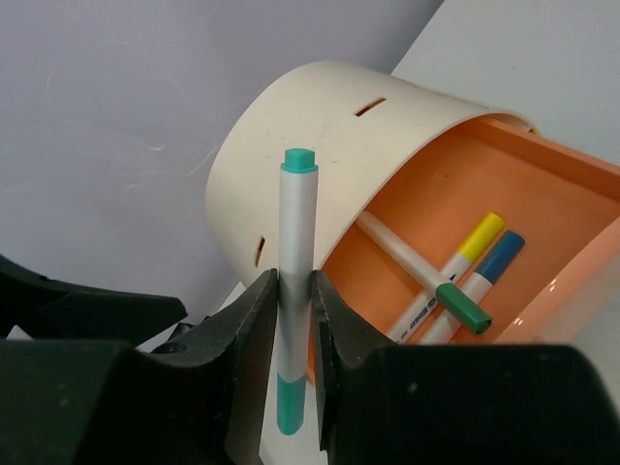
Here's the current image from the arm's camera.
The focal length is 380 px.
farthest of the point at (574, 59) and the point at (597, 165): the point at (574, 59)
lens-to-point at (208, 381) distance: 5.7 cm
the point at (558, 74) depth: 41.6 cm
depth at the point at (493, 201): 22.8 cm
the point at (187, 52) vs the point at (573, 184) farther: the point at (187, 52)
